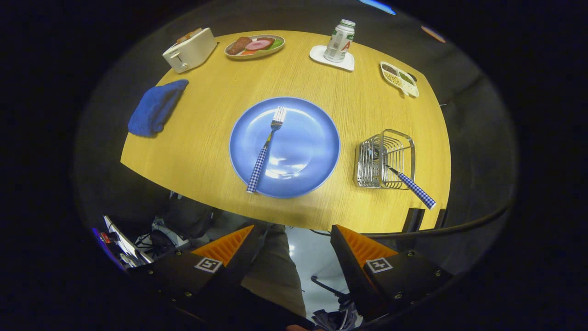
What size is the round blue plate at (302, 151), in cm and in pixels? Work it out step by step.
True span ≈ 21.3 cm
Edge pixels: (228, 147), (340, 147)
Span in the image = 340 - 228 = 112 px
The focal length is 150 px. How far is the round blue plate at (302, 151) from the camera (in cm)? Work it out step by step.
Depth = focal length × true span / span in the image = 150 × 21.3 / 112 = 28.5 cm
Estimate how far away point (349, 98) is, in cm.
31.9
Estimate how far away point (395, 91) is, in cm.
33.1
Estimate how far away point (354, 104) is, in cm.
31.8
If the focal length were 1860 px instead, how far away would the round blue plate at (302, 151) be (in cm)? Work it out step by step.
Depth = focal length × true span / span in the image = 1860 × 21.3 / 112 = 353.7 cm
